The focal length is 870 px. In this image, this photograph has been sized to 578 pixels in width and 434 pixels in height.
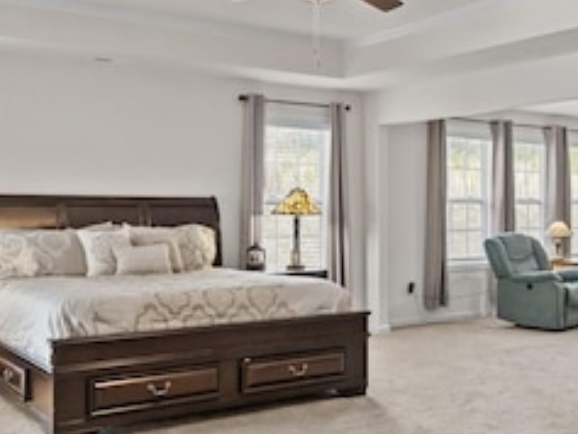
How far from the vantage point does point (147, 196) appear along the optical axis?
7409 millimetres

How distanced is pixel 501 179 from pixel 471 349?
9.41 ft

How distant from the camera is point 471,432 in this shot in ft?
15.5

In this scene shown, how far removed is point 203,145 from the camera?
7.74m

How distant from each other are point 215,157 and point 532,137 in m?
4.31

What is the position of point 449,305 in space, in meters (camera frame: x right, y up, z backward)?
(1.80, -0.99, -9.47)

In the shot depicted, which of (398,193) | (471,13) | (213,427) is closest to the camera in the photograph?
(213,427)

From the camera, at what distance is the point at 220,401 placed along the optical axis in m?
5.15

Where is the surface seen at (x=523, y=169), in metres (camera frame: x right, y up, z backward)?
(2.81, 0.57, -10.15)

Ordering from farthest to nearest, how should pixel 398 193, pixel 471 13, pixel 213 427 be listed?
pixel 398 193, pixel 471 13, pixel 213 427

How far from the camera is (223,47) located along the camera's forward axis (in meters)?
6.99

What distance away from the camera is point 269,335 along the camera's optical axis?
5.36 metres

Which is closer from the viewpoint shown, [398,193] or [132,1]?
[132,1]

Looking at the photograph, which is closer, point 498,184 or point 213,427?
point 213,427

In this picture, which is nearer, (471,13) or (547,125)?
(471,13)

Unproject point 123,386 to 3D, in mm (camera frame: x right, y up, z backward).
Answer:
(-892, -927, -4831)

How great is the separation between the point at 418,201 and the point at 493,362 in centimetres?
266

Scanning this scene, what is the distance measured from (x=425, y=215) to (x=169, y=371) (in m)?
4.79

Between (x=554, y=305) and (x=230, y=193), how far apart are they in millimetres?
3393

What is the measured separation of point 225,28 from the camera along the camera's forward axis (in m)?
6.95

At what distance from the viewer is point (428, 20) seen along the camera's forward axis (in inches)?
258

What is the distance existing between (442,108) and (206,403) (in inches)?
151

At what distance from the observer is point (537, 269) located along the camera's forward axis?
920cm
